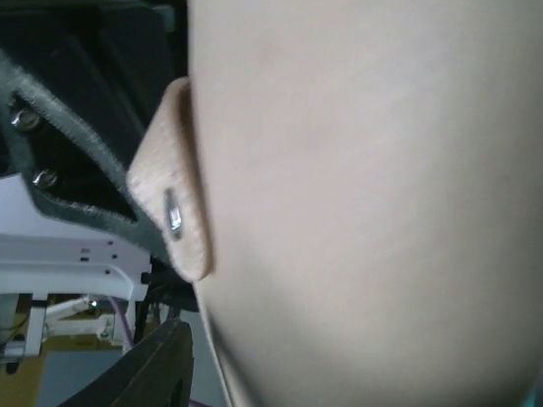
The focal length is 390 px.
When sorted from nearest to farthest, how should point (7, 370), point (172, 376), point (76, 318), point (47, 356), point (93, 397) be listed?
point (93, 397) → point (172, 376) → point (7, 370) → point (76, 318) → point (47, 356)

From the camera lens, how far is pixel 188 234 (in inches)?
2.92

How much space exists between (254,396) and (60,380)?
3.964 meters

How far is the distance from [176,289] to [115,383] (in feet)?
1.276

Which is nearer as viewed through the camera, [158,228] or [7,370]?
[158,228]

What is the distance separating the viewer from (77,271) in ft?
1.315

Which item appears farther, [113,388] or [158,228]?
[158,228]

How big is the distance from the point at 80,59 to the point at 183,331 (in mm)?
74

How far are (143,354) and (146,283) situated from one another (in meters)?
0.373

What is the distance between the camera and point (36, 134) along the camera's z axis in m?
0.114

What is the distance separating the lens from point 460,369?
0.167 feet

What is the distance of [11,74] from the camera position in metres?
0.096

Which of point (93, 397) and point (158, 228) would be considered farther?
point (158, 228)

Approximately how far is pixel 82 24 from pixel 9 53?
1.14 inches

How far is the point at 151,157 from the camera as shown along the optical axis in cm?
7.7

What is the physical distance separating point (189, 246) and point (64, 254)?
383 millimetres

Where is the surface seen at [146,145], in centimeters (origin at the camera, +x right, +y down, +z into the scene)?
(-2.5, -1.2, 7.8)

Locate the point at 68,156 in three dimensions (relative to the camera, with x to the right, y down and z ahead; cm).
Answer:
(-6.5, -1.5, 12.2)

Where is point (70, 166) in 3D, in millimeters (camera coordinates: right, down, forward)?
(-65, -12, 124)

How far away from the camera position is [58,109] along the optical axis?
9.3cm

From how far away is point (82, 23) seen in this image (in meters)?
0.115

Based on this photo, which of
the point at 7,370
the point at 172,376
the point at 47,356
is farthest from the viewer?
the point at 47,356

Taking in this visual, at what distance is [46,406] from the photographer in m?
3.185
